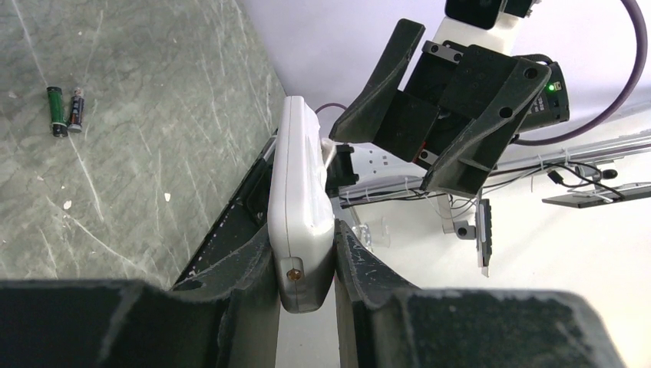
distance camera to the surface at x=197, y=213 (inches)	16.4
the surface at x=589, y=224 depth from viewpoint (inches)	37.0
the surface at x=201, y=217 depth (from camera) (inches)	16.7
